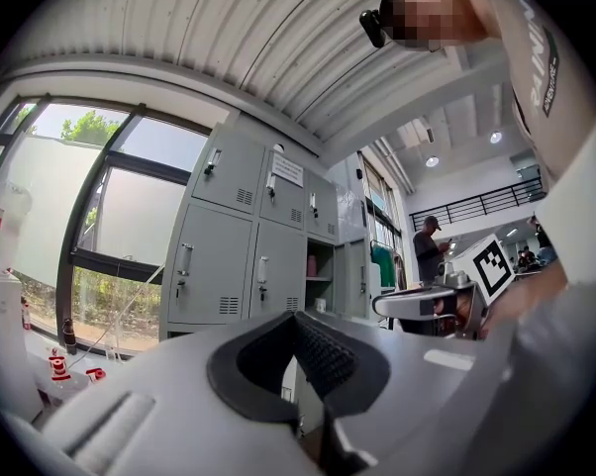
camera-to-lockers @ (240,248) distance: 0.56 m.
